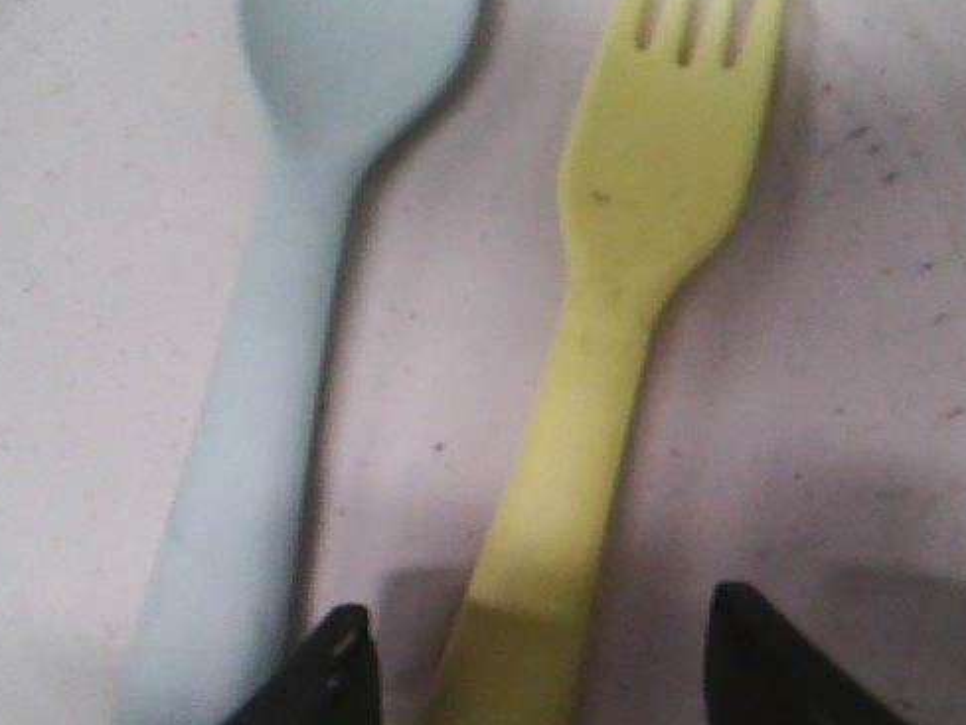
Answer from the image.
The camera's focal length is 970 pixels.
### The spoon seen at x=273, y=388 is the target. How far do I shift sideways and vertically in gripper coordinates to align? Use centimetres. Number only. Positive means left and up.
3.7, 2.8

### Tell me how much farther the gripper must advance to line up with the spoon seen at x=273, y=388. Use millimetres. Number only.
22

